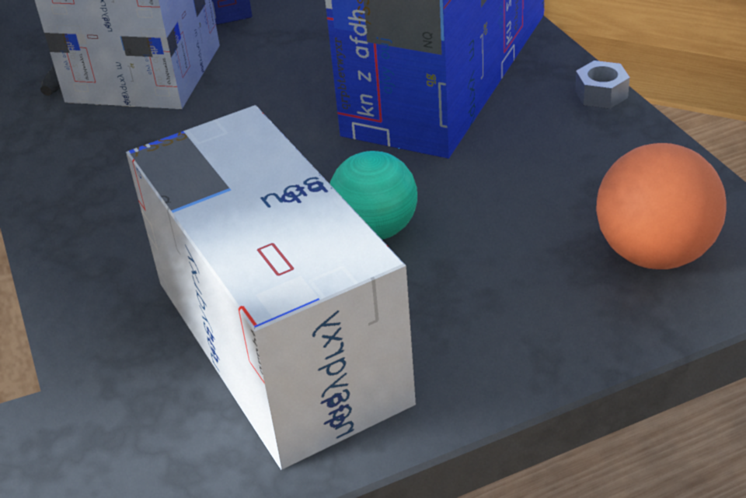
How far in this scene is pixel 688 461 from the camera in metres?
1.550

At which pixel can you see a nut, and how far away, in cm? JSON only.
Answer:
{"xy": [601, 84], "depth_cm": 61.4}

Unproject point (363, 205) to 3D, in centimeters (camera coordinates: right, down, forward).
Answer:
(-0.4, -2.0, 52.0)

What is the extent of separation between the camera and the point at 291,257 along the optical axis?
422mm

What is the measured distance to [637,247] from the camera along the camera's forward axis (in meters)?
0.492

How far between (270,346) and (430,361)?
0.103 meters

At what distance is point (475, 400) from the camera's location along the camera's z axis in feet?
1.528

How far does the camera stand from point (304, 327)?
1.334 feet

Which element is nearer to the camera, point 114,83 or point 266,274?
point 266,274

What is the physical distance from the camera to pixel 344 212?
1.447 ft

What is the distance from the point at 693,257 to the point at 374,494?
17.8cm

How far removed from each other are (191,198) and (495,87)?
0.246m

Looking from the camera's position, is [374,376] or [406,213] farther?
[406,213]

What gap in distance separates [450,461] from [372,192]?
5.34 inches

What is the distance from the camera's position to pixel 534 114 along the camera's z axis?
62.1 cm

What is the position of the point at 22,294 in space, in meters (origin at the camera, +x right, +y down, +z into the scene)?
(-0.167, 0.022, 0.537)

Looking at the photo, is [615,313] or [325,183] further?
[615,313]

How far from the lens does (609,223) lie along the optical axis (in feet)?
1.634
